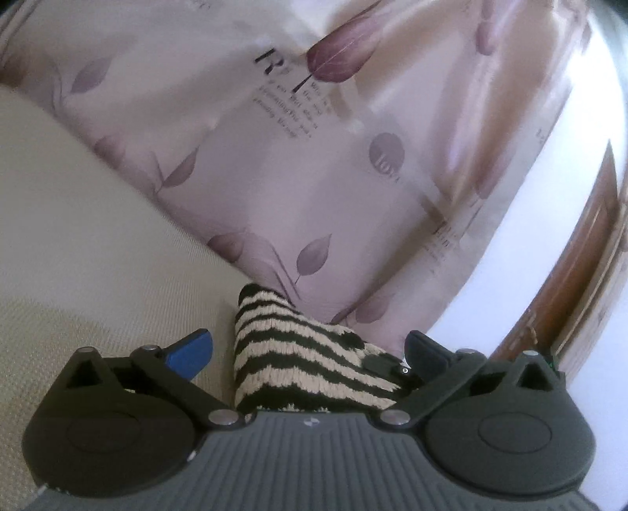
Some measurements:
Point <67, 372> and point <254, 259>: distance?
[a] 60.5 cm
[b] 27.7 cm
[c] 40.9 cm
[c]
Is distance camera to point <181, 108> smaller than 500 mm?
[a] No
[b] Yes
[b]
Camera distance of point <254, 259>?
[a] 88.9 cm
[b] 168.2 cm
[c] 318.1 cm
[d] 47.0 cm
[d]
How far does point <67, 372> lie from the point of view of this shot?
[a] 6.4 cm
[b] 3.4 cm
[a]
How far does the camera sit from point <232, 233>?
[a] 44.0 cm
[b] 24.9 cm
[a]
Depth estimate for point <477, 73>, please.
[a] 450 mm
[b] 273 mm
[a]
